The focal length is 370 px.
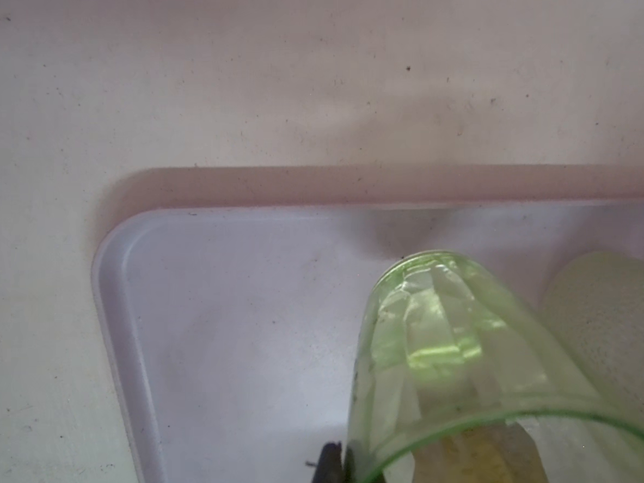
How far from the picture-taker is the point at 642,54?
16.5 centimetres

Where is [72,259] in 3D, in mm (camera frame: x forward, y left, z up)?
(168, 110, -8)

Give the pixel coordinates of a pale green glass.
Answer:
(471,381)

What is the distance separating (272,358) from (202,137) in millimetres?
107

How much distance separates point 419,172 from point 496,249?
58 millimetres

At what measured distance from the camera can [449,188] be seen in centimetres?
17.4

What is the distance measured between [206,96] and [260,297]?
0.284ft

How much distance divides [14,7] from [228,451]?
21.0 centimetres

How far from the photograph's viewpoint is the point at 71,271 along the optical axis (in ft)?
0.557

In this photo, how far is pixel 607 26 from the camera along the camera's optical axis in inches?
6.31

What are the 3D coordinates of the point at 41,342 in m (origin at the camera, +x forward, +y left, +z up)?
(0.179, 0.132, -0.045)

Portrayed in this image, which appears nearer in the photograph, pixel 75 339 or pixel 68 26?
pixel 68 26

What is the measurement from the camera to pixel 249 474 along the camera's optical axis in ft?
0.707

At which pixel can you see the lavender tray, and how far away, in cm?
(215, 335), 18.5 cm

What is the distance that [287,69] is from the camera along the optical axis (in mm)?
154

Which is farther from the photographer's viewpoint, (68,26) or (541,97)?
(541,97)

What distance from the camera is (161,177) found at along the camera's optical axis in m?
0.161

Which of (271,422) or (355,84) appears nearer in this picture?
(355,84)

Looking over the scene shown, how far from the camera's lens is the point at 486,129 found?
0.168 m
